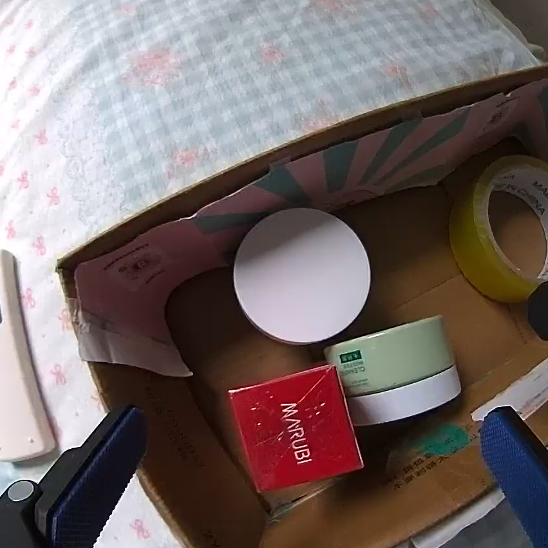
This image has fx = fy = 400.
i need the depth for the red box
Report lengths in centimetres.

13.7

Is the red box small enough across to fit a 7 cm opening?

Yes.

